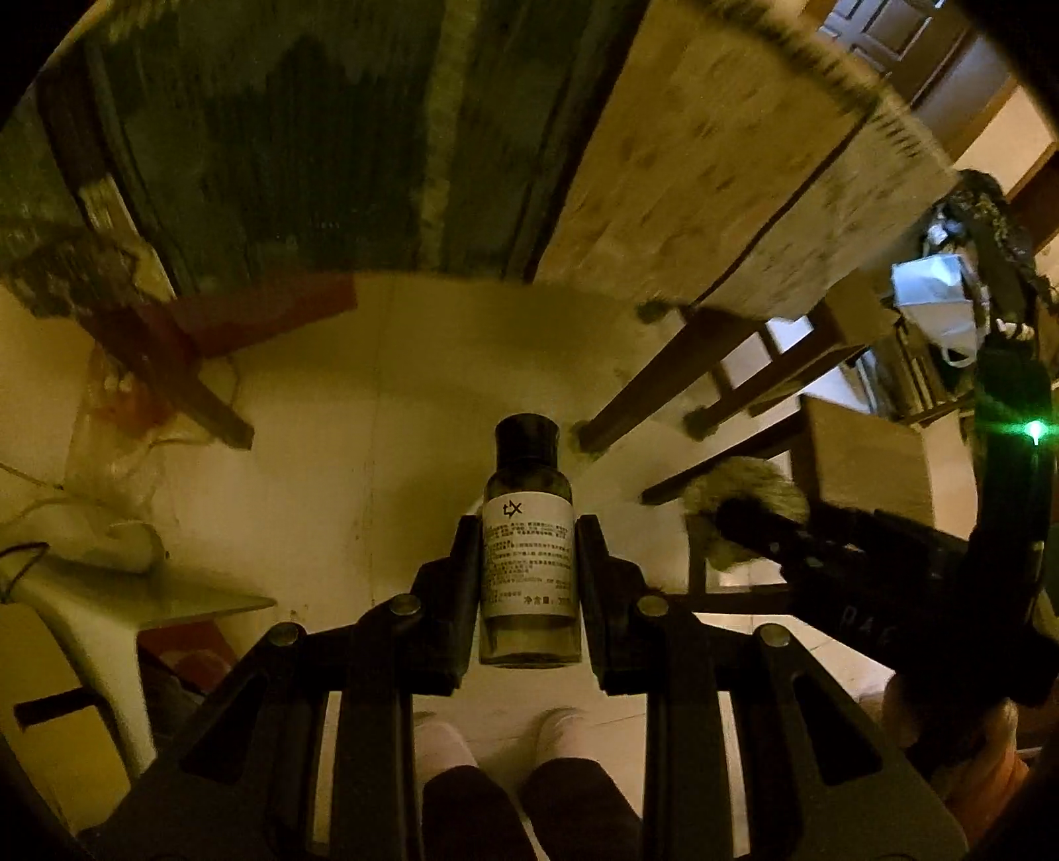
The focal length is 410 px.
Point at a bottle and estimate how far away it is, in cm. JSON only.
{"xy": [531, 617], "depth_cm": 8.9}
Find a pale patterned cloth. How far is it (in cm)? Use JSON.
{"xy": [748, 163], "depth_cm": 16.4}
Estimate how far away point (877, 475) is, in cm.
35.7
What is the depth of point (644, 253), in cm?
24.2
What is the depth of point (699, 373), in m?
0.48
